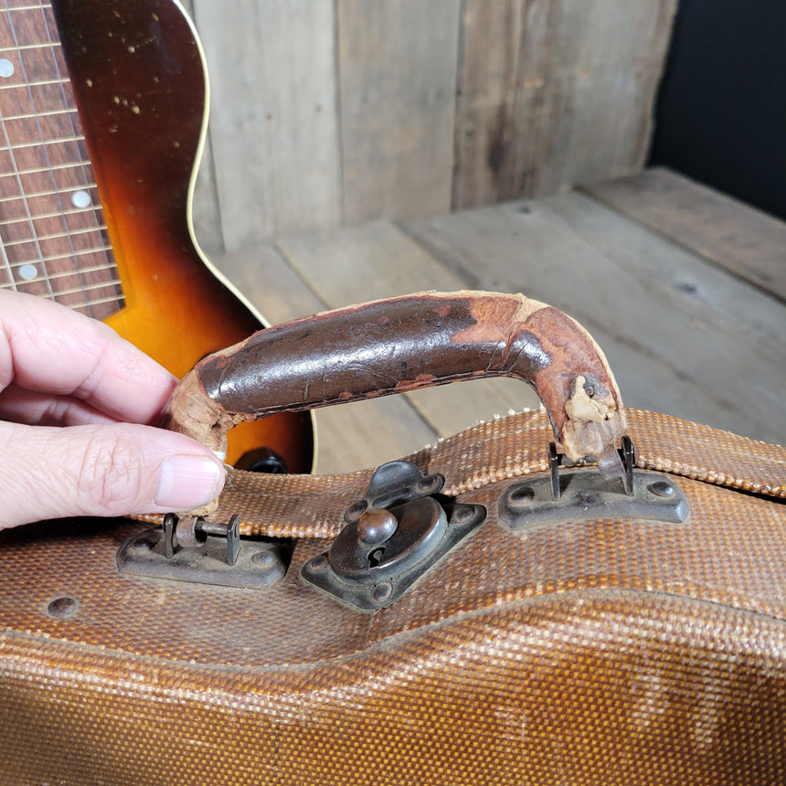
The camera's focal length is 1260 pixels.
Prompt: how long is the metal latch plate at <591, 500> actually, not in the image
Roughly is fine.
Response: That's around 5cm.

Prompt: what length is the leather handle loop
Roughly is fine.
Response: Maybe 11cm.

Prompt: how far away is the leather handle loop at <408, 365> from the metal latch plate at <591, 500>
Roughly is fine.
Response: Looks like 6cm.

